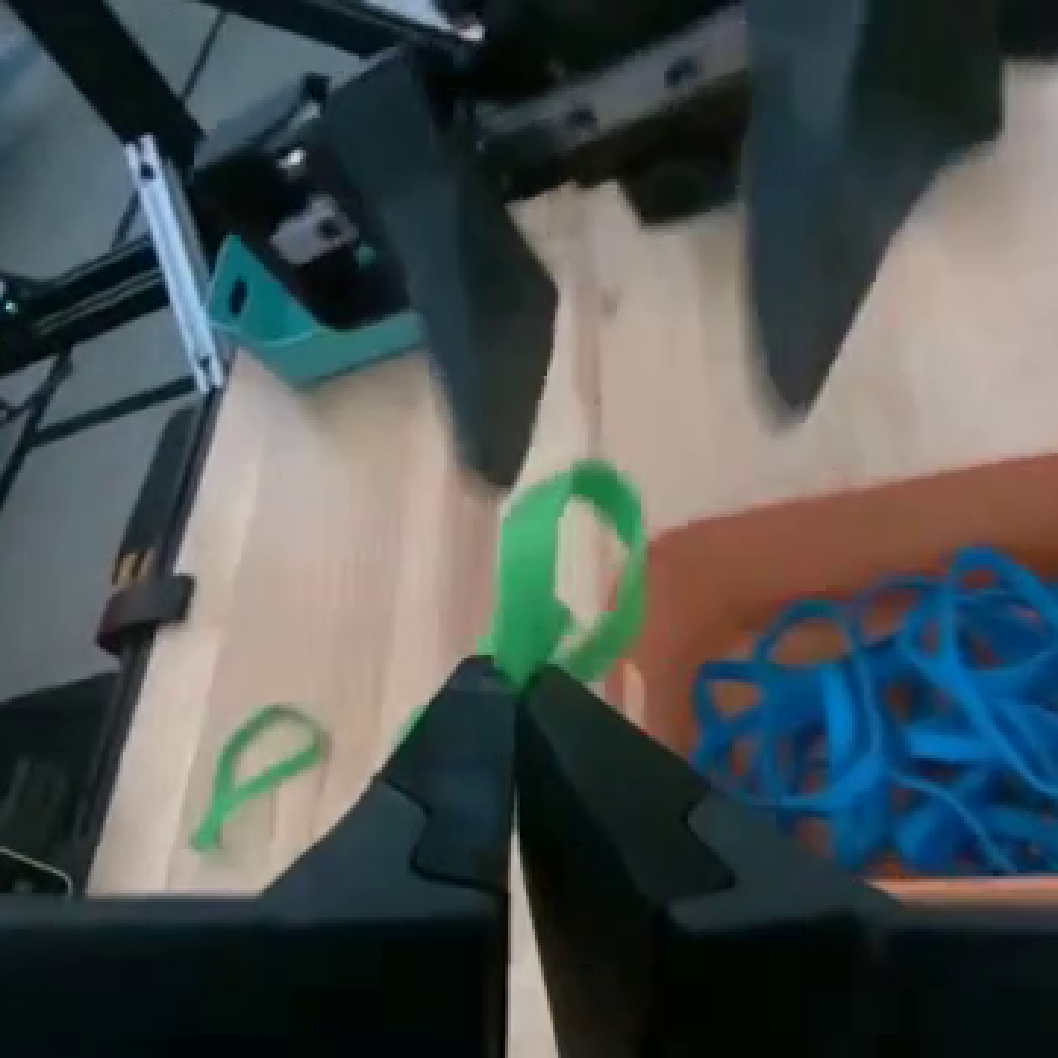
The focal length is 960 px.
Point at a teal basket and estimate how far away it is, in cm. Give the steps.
Position in the image: (257, 312)
Opposite edges: (208, 288), (379, 360)
Size in the image = sqrt((379 - 208)^2 + (360 - 288)^2) = 186 px
Actual size: about 10.4 cm
Depth = focal length * actual size / size in the image = 960 * 10.4 / 186 = 53.7 cm
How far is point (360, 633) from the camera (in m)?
0.40
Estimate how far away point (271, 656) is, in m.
0.42
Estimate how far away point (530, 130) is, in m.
0.18
